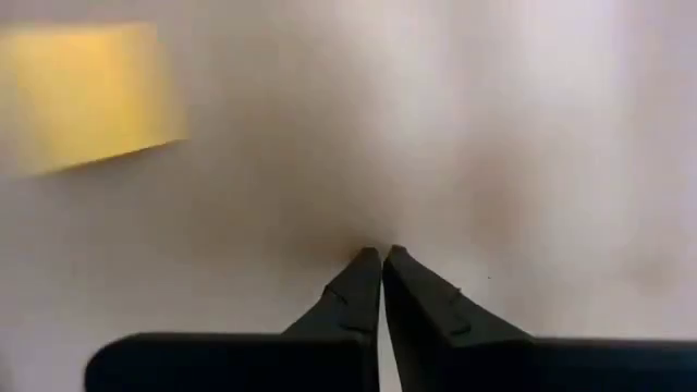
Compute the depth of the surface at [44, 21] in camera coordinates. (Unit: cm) 9.0 cm
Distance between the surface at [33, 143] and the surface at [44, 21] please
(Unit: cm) 3.2 cm
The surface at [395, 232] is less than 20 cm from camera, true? yes
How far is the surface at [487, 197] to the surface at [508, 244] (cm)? 1.7 cm
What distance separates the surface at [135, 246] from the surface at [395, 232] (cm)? 7.8 cm
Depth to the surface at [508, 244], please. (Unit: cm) 10.9 cm
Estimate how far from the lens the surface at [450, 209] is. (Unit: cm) 10.6 cm
